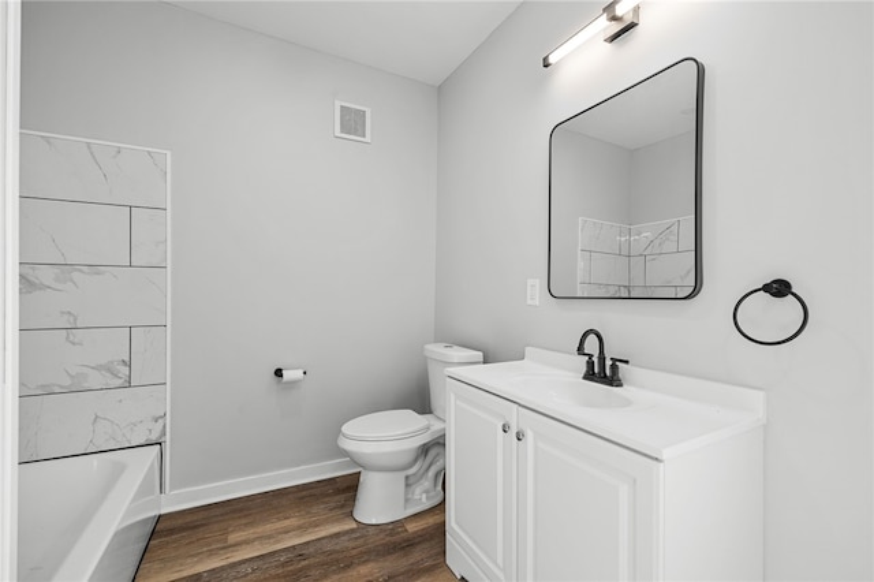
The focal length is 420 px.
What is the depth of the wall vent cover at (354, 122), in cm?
257.2
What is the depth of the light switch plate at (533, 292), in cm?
199.6
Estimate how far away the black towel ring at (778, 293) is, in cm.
110.2
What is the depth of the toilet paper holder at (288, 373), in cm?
235.0
